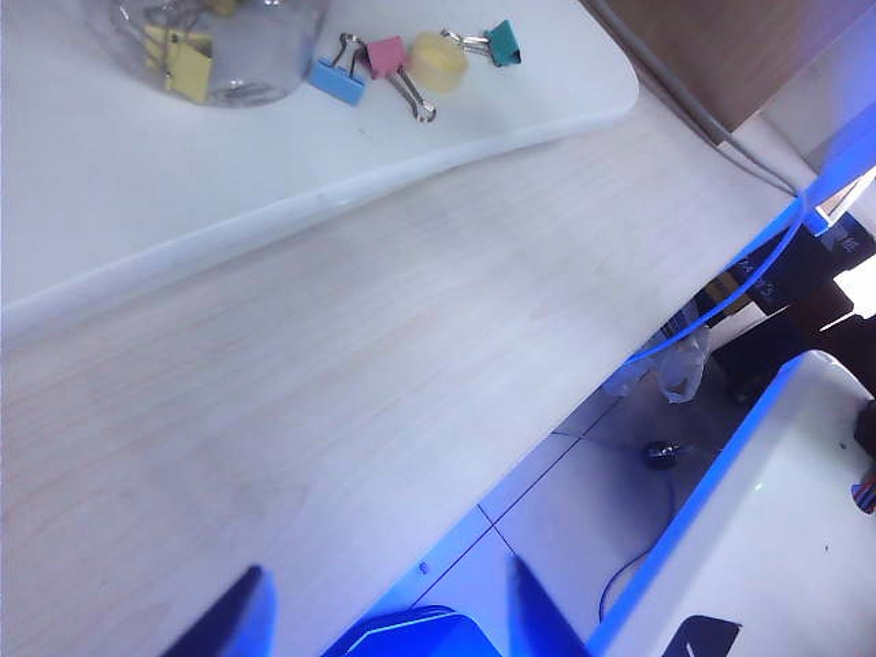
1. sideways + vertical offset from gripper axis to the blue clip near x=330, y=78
51 mm left and 40 mm up.
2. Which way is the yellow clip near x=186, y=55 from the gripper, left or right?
left
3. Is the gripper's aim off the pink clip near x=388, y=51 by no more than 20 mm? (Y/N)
N.
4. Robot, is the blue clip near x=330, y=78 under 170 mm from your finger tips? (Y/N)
N.
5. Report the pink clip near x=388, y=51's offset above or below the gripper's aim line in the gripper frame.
49 mm up.
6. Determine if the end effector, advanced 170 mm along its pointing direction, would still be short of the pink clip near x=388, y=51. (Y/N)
Y.
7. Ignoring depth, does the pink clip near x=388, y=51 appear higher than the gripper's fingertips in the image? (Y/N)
Y.
